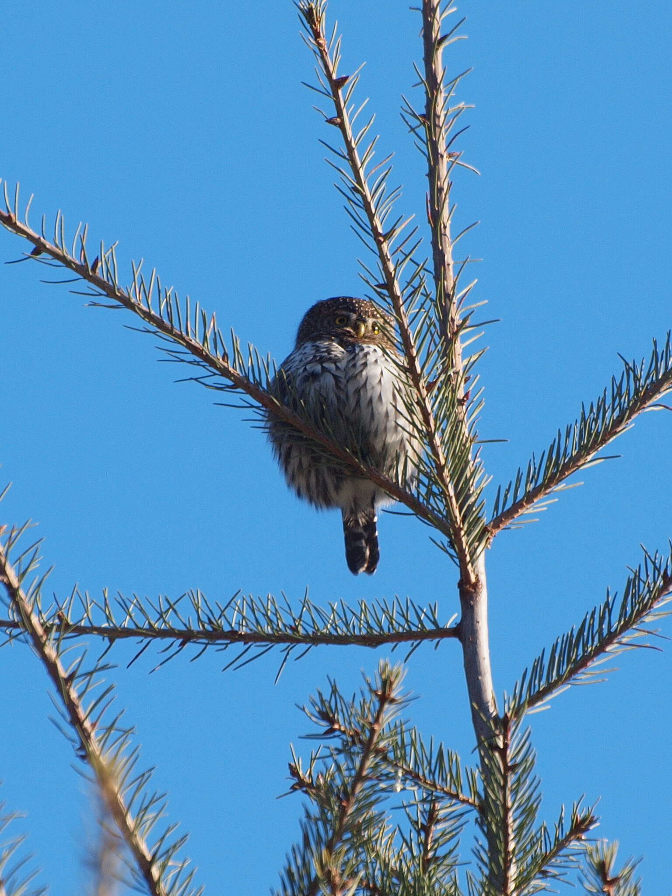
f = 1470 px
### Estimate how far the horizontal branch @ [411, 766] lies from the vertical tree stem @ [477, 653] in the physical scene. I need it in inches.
3.0

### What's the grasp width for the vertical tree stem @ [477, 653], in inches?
0.6

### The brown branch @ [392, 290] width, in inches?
0.3

